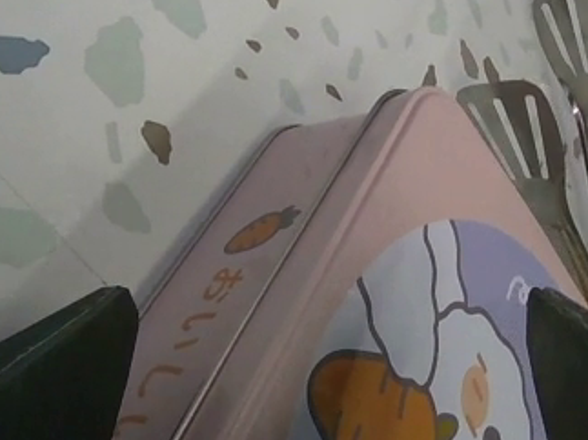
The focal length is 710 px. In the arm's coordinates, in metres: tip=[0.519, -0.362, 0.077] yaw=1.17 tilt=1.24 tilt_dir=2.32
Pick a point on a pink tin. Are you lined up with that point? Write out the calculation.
Pink tin: at (348, 222)
Going straight down, the gripper lands at: (324, 301)
Error right in the picture ≈ 0.008 m
Error up in the picture ≈ 0.017 m
Picture right, in the arm's axes = (cos(yaw), sin(yaw)) = (cos(1.17), sin(1.17)) = (0.390, 0.921)
Picture up, in the arm's axes = (-sin(yaw), cos(yaw)) = (-0.921, 0.390)
Move = error right × picture right + error up × picture up = 0.008 × (0.390, 0.921) + 0.017 × (-0.921, 0.390) = (-0.013, 0.014) m
Target = tip + move = (0.519, -0.362) + (-0.013, 0.014) = (0.506, -0.348) m
Length of the move = √((-0.013)² + 0.014²) = 0.019 m
Lined up (within 0.02 m)? 0.019 < 0.02, so yes
